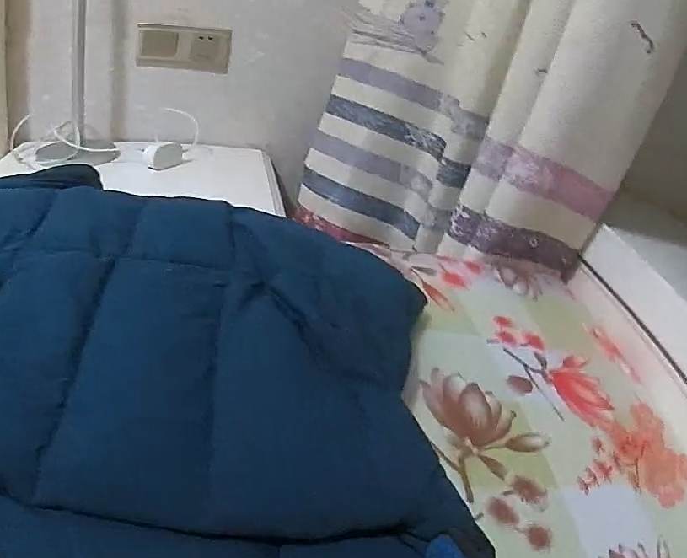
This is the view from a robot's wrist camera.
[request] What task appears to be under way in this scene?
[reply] The task appears to involve handling or folding a padded textile item, although no action is clearly visible.
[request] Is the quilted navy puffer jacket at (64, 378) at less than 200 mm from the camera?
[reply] Yes.
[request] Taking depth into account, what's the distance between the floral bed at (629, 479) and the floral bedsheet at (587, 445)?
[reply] 32 mm.
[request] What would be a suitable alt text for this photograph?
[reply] A dark blue quilted item lies on a floral-patterned bed beside a curtain and a white bedside surface.
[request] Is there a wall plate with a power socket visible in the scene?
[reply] Yes, there is.
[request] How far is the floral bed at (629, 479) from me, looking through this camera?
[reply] 238 mm.
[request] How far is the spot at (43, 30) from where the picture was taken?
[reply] 813 mm.
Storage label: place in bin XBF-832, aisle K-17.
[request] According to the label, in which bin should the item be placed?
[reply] Bin XBF-832
